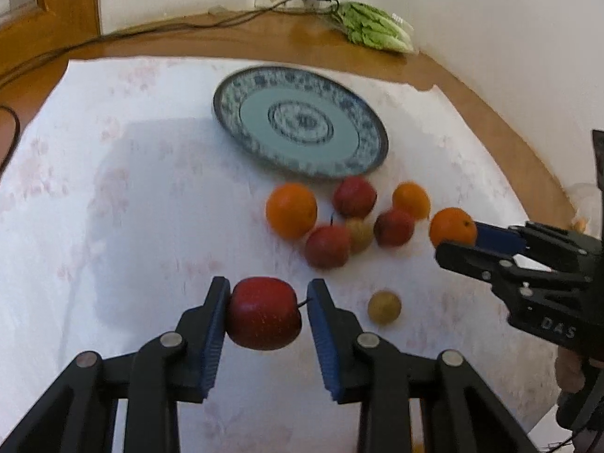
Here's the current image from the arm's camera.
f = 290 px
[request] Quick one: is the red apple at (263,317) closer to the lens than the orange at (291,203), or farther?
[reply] closer
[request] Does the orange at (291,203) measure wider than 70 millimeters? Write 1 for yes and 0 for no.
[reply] 0
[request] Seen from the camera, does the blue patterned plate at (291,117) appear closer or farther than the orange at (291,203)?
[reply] farther
